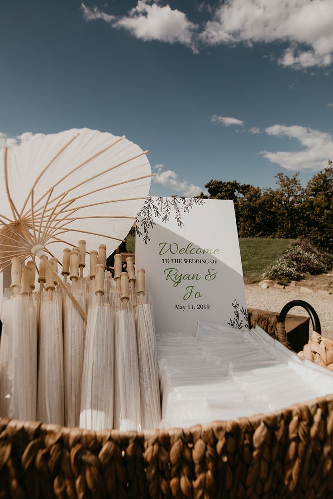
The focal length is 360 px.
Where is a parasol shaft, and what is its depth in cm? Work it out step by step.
Pixel: (64, 287)
Opposite edges: (42, 256), (86, 320)
Size in pixels = sqrt((86 - 42)^2 + (320 - 256)^2) = 78 px
Real size: about 18.4 cm
Distance from the camera = focal length * real size / size in pixels = 360 * 18.4 / 78 = 84.9 cm
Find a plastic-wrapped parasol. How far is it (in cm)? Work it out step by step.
Pixel: (97, 362)
Opposite edges: (96, 430), (102, 263)
Size in pixels = sqrt((102 - 96)^2 + (430 - 263)^2) = 167 px
Real size: about 35.8 cm
Distance from the camera = focal length * real size / size in pixels = 360 * 35.8 / 167 = 77.2 cm
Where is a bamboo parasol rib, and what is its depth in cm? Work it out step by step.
Pixel: (101, 188)
Opposite edges: (25, 213), (147, 151)
Size in pixels = sqrt((147 - 25)^2 + (213 - 151)^2) = 137 px
Real size: about 38.3 cm
Distance from the camera = focal length * real size / size in pixels = 360 * 38.3 / 137 = 100.6 cm
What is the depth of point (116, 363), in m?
0.813
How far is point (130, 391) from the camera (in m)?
0.795
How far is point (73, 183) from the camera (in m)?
1.067
